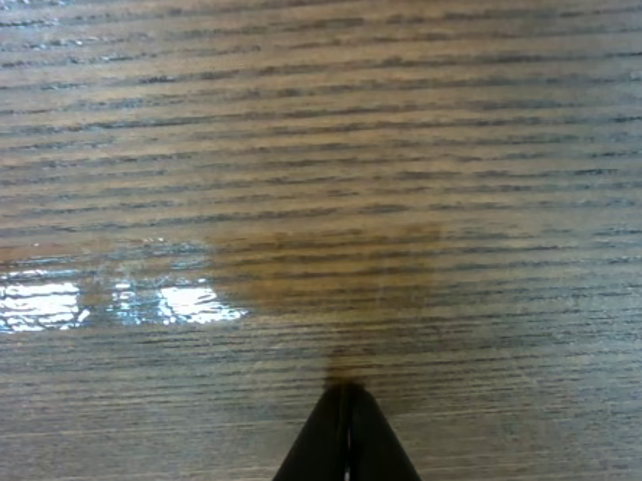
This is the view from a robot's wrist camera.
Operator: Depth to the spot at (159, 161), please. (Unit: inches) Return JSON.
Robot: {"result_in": 2.9}
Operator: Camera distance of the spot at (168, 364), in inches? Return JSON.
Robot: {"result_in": 3.6}
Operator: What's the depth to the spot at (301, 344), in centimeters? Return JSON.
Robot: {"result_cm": 8.9}
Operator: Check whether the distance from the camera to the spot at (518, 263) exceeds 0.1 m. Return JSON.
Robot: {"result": false}
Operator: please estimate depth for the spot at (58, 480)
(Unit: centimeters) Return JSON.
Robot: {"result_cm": 11.0}
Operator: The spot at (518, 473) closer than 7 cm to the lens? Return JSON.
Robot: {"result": false}
